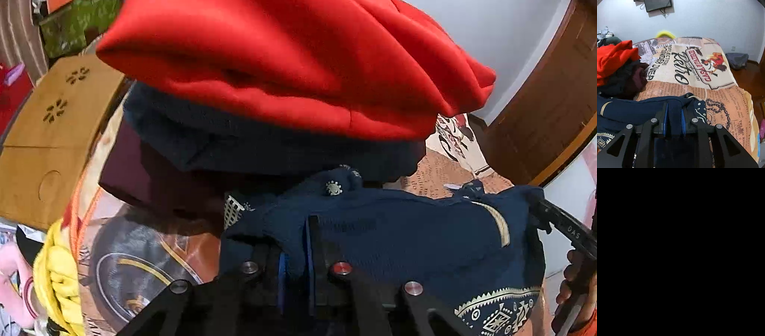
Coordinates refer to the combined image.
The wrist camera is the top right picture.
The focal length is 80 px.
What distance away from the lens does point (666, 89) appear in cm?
26.6

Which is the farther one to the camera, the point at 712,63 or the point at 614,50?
the point at 712,63

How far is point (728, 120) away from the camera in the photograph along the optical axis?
16.2cm

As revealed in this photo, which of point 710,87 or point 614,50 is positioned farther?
point 710,87

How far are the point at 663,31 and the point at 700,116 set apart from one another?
4.251 ft

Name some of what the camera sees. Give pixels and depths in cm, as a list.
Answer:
- printed bedspread (701, 72): 36.4 cm

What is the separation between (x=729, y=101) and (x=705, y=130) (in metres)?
0.20

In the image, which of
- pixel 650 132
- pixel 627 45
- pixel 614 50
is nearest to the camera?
pixel 650 132

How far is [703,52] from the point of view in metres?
0.46

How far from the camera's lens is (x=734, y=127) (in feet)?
0.47

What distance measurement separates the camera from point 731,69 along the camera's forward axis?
108.2cm

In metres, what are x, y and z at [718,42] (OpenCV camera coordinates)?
(0.640, -0.698, 1.101)

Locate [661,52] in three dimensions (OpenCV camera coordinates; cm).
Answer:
(-11.5, -19.4, 46.0)

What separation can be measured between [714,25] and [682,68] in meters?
1.11

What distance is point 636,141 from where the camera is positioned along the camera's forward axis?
5.3 cm

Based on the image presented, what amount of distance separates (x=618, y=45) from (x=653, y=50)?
1.101ft

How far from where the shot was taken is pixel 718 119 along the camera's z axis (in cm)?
18.1

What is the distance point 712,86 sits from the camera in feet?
1.01
